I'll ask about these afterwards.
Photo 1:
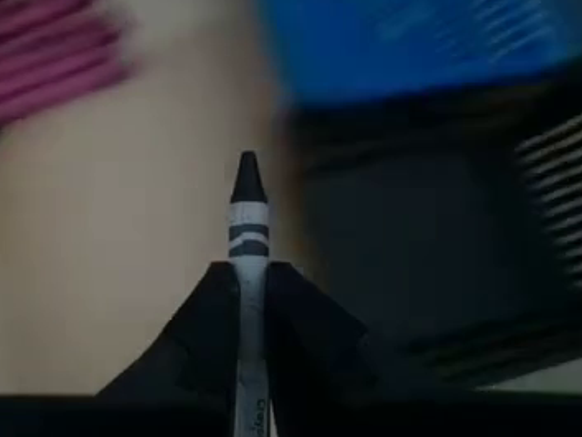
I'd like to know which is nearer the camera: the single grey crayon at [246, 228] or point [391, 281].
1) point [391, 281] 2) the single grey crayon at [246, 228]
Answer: 2
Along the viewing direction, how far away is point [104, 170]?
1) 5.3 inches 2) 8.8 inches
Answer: 2
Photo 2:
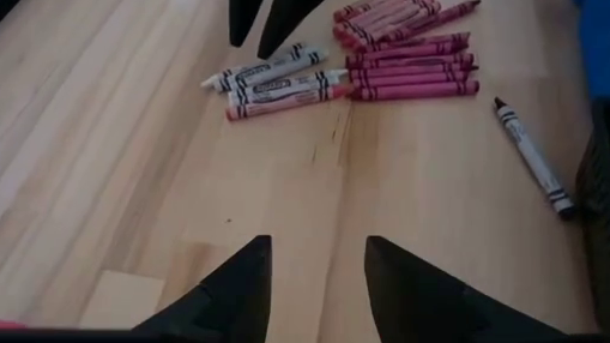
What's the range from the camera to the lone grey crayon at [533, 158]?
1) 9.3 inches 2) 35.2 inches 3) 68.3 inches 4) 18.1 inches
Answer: 1
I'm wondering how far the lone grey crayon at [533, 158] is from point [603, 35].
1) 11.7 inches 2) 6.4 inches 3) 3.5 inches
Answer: 3
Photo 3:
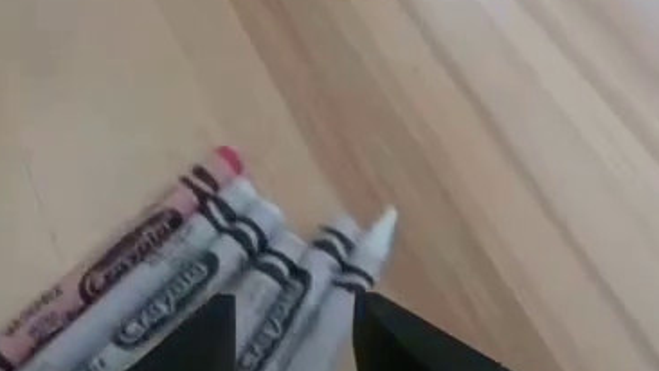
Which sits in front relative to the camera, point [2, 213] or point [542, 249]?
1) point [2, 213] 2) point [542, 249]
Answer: 1
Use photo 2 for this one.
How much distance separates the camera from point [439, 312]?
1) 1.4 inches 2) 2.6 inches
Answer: 2
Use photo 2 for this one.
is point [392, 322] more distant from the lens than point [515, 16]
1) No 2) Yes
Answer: 1
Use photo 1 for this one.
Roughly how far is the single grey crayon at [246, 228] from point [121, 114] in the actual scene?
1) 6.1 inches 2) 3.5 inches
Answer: 1
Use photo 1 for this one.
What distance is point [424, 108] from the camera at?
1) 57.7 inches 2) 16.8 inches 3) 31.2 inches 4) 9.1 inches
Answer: 4
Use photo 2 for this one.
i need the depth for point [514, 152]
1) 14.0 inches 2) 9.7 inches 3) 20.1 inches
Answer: 2
